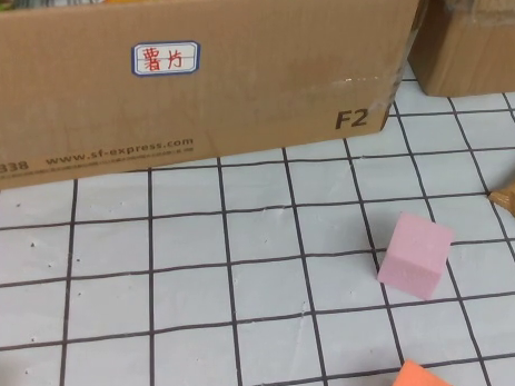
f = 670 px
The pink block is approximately 34 millimeters in width.
